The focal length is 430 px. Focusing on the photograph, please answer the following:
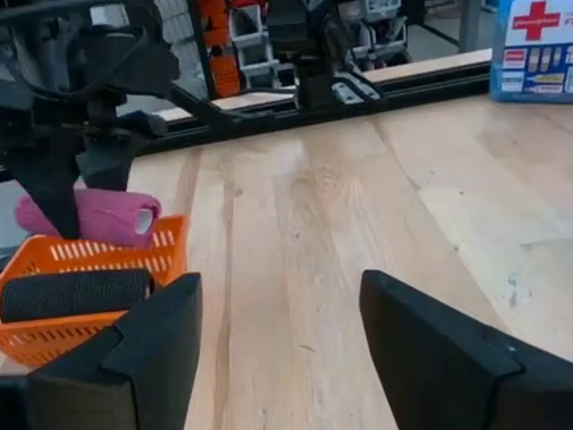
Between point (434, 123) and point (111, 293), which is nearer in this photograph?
point (111, 293)

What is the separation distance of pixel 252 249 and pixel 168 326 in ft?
1.061

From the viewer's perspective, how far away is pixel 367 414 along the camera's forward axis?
0.252 meters

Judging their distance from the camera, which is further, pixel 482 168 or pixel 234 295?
pixel 482 168

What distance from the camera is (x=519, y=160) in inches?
18.23

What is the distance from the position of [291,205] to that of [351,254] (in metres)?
0.101

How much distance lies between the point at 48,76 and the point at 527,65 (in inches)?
20.79

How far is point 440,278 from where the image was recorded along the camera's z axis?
0.338 metres

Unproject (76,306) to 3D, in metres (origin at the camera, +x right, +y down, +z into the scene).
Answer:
(-0.143, 0.062, 0.275)

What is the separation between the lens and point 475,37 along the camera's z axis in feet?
10.947

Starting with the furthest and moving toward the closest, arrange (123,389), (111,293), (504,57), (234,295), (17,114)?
(504,57), (234,295), (111,293), (17,114), (123,389)

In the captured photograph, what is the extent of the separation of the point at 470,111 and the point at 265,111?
268mm

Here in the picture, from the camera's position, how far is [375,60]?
2211 millimetres

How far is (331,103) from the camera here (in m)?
0.617

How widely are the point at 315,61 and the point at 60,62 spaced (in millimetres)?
381

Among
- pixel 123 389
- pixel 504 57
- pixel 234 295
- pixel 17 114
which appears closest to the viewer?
pixel 123 389

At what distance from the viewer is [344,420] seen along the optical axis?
25.1 cm

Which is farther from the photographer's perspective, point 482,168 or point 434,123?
point 434,123

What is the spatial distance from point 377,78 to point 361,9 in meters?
1.639

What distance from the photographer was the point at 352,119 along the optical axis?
0.609m

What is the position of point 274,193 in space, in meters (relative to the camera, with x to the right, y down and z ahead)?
(-0.015, -0.023, 0.475)

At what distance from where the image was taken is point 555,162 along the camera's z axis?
0.451m

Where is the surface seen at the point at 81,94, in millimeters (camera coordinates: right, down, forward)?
(-134, -79, 267)
